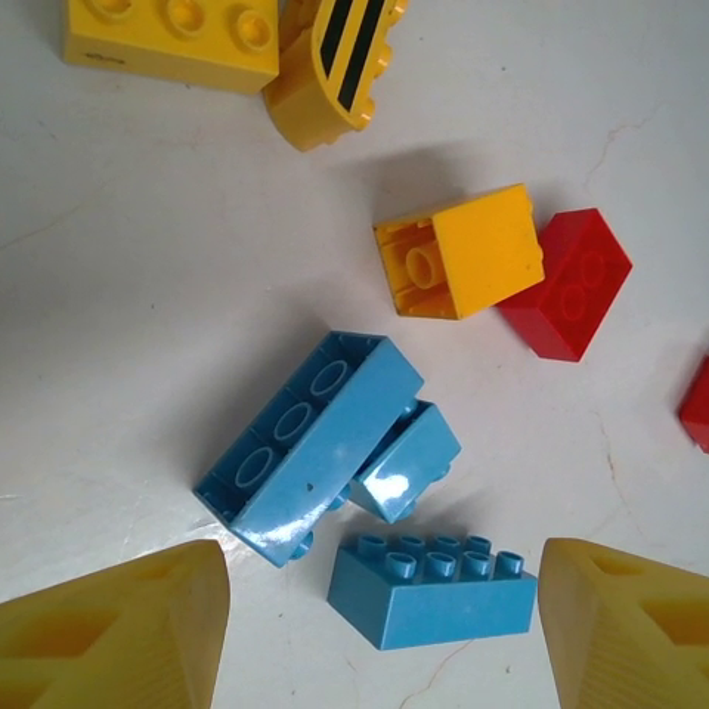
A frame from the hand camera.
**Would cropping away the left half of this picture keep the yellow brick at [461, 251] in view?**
yes

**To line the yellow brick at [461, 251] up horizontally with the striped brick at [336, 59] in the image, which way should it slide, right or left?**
left

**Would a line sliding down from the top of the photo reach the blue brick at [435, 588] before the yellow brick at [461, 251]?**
no

